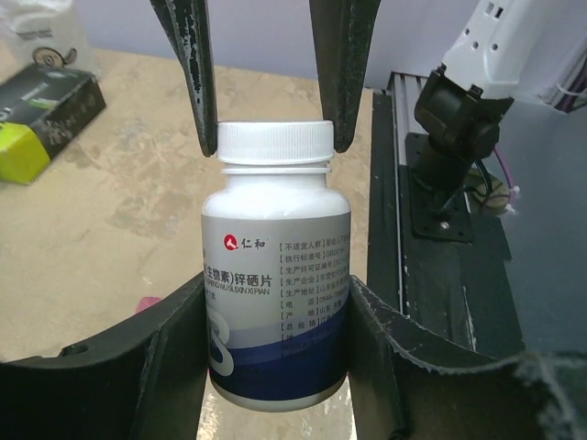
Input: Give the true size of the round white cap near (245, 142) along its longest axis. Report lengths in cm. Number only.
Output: 3.6
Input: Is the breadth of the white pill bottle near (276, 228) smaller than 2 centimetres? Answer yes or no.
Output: No
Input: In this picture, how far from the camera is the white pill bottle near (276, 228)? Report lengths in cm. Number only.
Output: 10.1
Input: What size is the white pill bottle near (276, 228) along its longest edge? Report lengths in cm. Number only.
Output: 8.7
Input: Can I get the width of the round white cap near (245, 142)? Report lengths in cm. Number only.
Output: 1.2
